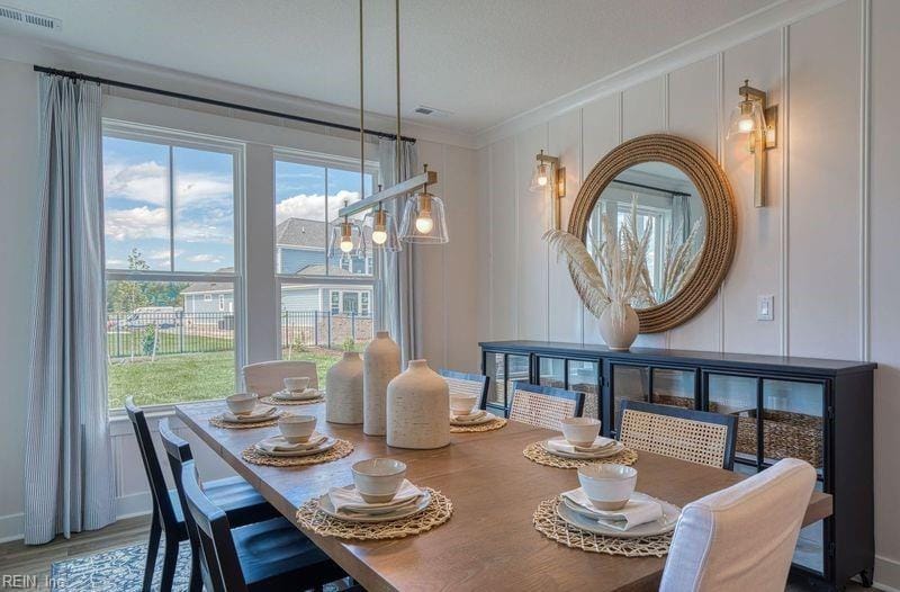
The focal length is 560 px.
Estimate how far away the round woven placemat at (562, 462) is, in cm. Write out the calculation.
Endpoints: (523, 454), (636, 461)
Actual size: about 34.6 cm
Apparent size = sqrt((636 - 523)^2 + (461 - 454)^2) = 113 px
Distance = focal length * actual size / apparent size = 560 * 34.6 / 113 = 171.5 cm
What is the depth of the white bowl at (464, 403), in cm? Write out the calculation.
Endpoints: (449, 404), (476, 404)
Actual size: about 10.9 cm
Apparent size = 476 - 449 = 27 px
Distance = focal length * actual size / apparent size = 560 * 10.9 / 27 = 226.1 cm
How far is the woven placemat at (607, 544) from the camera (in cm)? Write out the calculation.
Endpoints: (533, 515), (669, 546)
Actual size: about 27.8 cm
Apparent size = sqrt((669 - 533)^2 + (546 - 515)^2) = 139 px
Distance = focal length * actual size / apparent size = 560 * 27.8 / 139 = 112.0 cm
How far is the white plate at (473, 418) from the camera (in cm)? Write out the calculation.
Endpoints: (449, 421), (495, 415)
Actual size: about 18.4 cm
Apparent size = sqrt((495 - 449)^2 + (421 - 415)^2) = 46 px
Distance = focal length * actual size / apparent size = 560 * 18.4 / 46 = 224.0 cm
